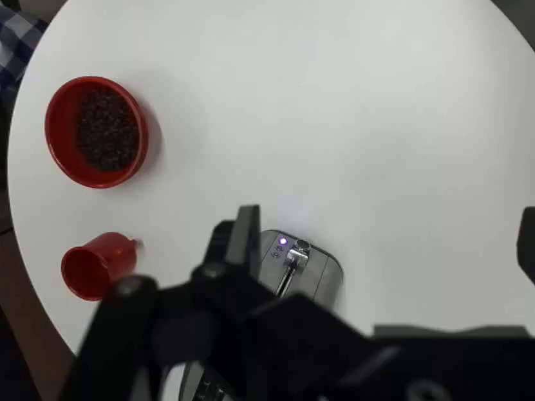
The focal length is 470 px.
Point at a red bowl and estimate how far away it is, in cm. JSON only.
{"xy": [57, 131], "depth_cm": 74.1}
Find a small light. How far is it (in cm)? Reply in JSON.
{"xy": [282, 241], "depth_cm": 67.6}
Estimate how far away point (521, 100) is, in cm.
59.7
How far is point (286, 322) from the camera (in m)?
0.091
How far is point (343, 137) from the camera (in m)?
0.667
